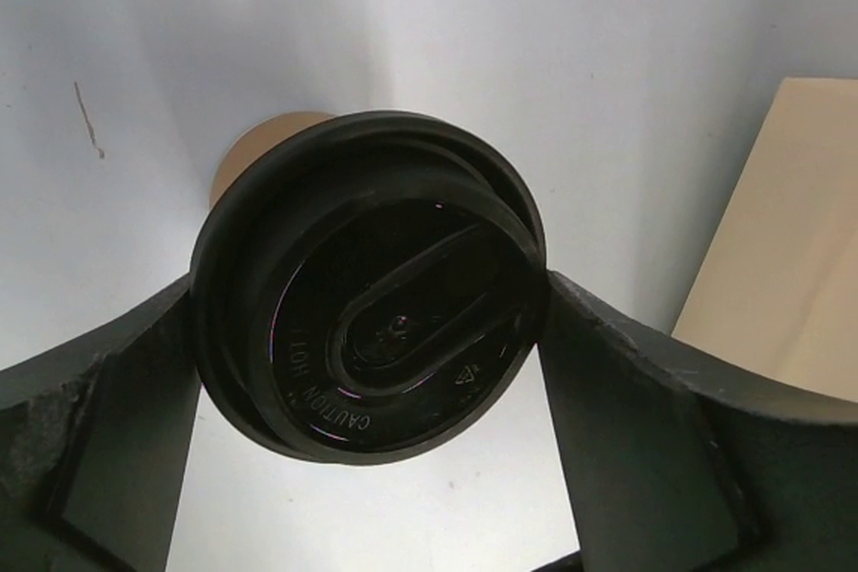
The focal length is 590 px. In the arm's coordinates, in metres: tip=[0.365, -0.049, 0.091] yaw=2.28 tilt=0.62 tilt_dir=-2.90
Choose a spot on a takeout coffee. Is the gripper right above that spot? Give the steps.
Takeout coffee: pixel (369, 288)
Spot straight below the gripper: (374, 285)
Error right in the image ≈ -0.009 m
Error up in the image ≈ 0.011 m
Image right, in the arm's axes = (cos(yaw), sin(yaw)) = (cos(2.28), sin(2.28)) = (-0.651, 0.759)
Image up, in the arm's axes = (-sin(yaw), cos(yaw)) = (-0.759, -0.651)
Move = error right · image right + error up · image up = -0.009 · (-0.651, 0.759) + 0.011 · (-0.759, -0.651) = (-0.002, -0.014) m
New position = tip + move = (0.365, -0.049) + (-0.002, -0.014) = (0.363, -0.063) m
Distance to move = √((-0.002)² + (-0.014)²) = 0.014 m
Lined up (within 0.02 m)? 0.014 < 0.02, so yes
